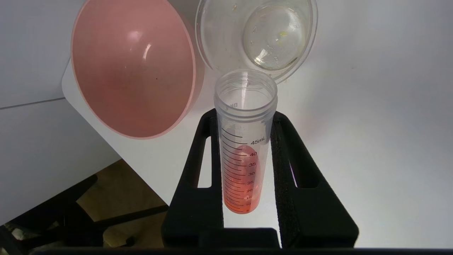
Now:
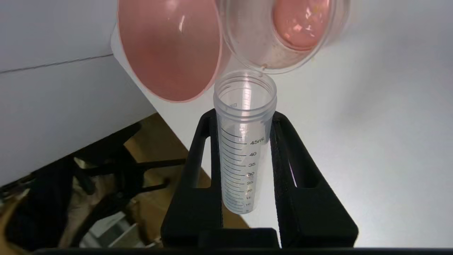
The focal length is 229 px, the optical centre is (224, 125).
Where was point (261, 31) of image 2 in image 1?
[232, 58]
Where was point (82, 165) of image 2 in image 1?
[20, 236]
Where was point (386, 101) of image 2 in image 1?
[364, 115]
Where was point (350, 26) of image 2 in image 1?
[319, 46]
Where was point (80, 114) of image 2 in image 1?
[19, 170]
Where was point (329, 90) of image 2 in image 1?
[307, 111]
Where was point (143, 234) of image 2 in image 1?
out of view
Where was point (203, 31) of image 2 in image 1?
[170, 63]
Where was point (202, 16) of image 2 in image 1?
[168, 47]
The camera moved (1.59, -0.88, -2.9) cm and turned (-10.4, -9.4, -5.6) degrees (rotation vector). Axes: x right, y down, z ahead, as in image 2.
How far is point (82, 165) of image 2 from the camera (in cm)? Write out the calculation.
Same point in image 1: (20, 236)
Lens distortion: small
Without the rotation = (20, 236) rotated by (10.4, 9.4, 5.6) degrees = (82, 164)
Disparity in y = 164 - 165 = -1 px, too small to triangulate
Depth: about 94.2 cm
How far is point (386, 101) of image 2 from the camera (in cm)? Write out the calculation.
Same point in image 1: (364, 115)
Lens distortion: small
Without the rotation = (364, 115) rotated by (10.4, 9.4, 5.6) degrees = (428, 86)
Disparity in x = 428 - 386 = 42 px
Pixels from centre = 428 - 224 = 204 px
Depth = (focal length * move right - pixels from centre * move ahead) / disparity = (229 * 1.59 - 204 * (-2.9)) / 42 = (364.11 - (-591.6)) / 42 = 955.71 / 42 = 22.8 cm
